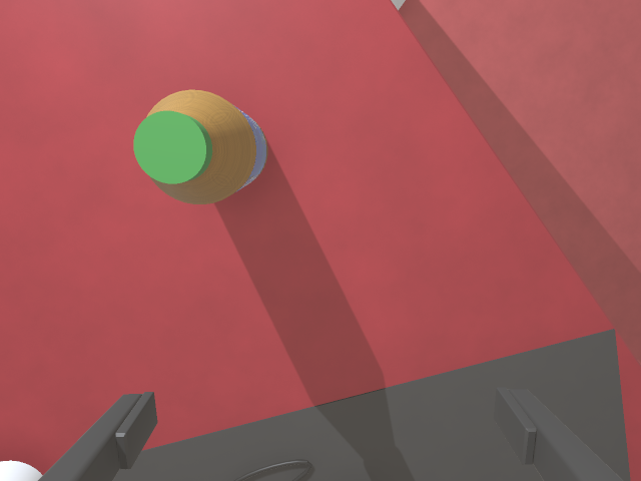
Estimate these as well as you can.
**Question:** Depth-wise, the surface at column 439, row 466 or the bottle at pixel column 191, row 149: which comes first?
**Answer:** The bottle at pixel column 191, row 149 is nearer the lens.

**Question:** So how far is the surface at column 437, row 76 from the bottle at pixel column 191, row 149 (cm)?
**Answer:** Approximately 22.5 centimetres.

**Question:** How far into the scene is the surface at column 395, row 286, counting from the camera (cm)?
**Answer:** Approximately 35.7 centimetres.

**Question:** Would the surface at column 247, row 304 be more than 90 centimetres from the camera in this shot?
**Answer:** no

**Question:** Does the camera see the surface at column 559, row 340 from a shorter distance than the surface at column 437, row 76?
**Answer:** no

